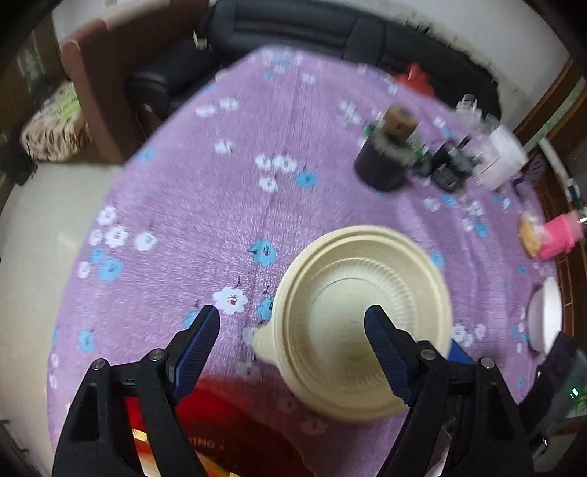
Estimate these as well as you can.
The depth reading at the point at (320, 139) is 25.5 cm.
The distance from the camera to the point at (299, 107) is 27.3 cm.
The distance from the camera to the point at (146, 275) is 16.3 cm.
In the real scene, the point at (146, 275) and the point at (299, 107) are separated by 28.0 cm, point to point.
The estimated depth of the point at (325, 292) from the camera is 18.7 cm.
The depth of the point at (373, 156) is 20.6 cm.
